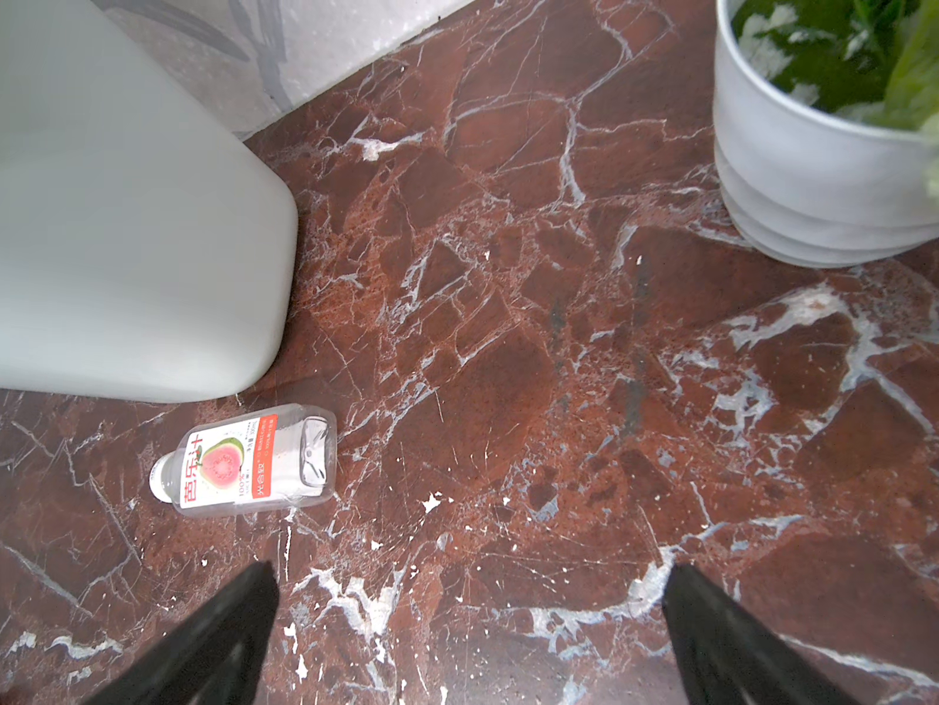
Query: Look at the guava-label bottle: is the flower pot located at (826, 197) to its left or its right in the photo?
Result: right
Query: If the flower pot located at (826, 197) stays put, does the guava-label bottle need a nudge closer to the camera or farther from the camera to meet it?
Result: closer
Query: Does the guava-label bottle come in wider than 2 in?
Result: yes
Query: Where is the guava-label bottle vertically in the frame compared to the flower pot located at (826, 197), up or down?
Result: down
